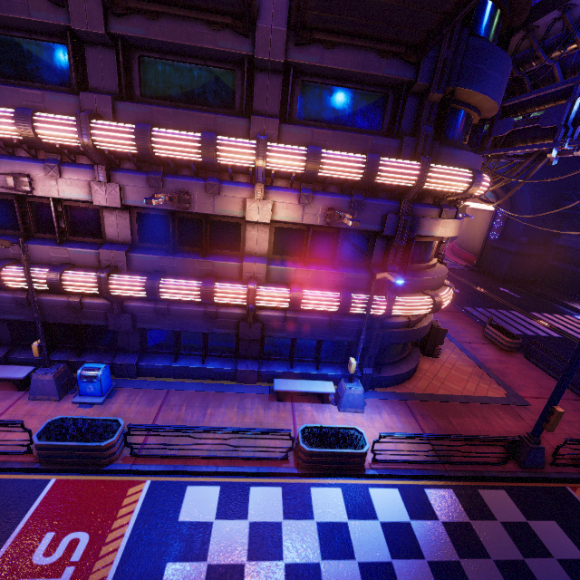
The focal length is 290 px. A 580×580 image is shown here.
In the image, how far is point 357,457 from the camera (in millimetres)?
9102

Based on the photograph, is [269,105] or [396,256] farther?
[396,256]

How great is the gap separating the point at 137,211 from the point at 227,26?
633cm

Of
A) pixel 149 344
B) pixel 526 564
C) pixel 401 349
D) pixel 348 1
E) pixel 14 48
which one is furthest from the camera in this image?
pixel 401 349

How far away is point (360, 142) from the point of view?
31.4ft

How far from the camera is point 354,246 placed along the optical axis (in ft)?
37.9

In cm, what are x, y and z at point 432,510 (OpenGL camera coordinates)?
(423, -653, -859)

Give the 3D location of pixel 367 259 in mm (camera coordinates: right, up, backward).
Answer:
(3100, 1215, -11602)

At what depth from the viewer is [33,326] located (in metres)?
11.9

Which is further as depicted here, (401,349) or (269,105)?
(401,349)

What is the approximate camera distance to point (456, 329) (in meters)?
20.3

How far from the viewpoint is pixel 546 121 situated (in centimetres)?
1169

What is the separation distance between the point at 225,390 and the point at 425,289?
9.29 metres

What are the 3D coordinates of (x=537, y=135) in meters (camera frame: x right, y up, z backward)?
(10.71, 6.68, -12.53)

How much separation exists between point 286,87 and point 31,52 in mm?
7755

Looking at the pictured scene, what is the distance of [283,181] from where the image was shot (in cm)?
999

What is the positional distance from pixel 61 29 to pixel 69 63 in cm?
80

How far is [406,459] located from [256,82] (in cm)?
1333

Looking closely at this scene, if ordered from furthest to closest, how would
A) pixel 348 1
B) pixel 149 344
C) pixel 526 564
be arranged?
pixel 149 344 > pixel 526 564 > pixel 348 1

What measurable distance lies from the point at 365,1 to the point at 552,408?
13.1m

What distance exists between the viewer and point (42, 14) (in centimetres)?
793

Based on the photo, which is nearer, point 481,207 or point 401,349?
point 401,349

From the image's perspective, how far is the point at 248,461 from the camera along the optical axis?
9.19m
